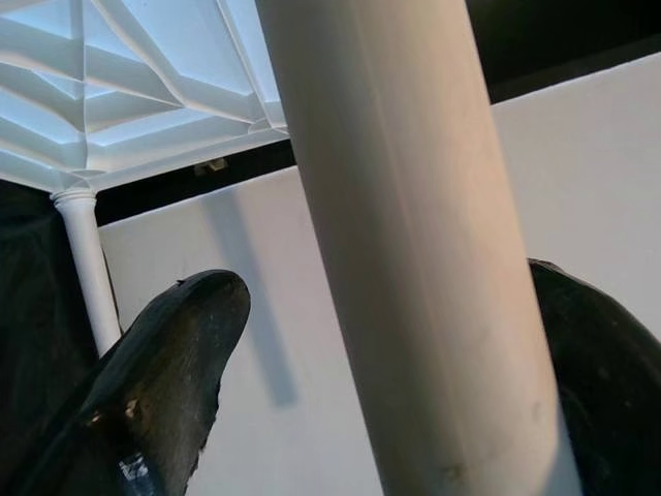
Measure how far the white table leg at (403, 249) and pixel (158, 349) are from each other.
40 mm
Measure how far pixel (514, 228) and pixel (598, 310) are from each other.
19 mm
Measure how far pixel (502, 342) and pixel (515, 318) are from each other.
4 mm
